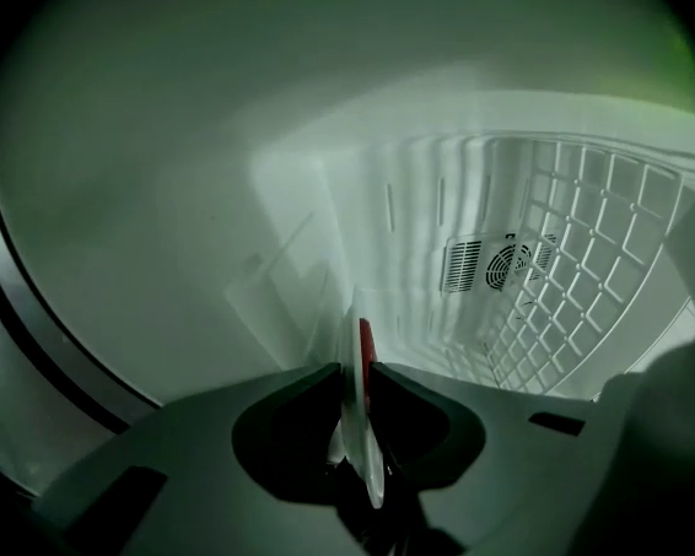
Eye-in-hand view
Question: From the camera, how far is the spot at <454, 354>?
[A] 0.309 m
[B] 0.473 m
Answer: A

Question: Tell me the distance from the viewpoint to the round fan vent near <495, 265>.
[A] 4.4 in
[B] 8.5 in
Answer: B

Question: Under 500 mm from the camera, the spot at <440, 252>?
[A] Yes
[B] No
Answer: A

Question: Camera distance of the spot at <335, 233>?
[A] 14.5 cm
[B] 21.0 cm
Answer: B

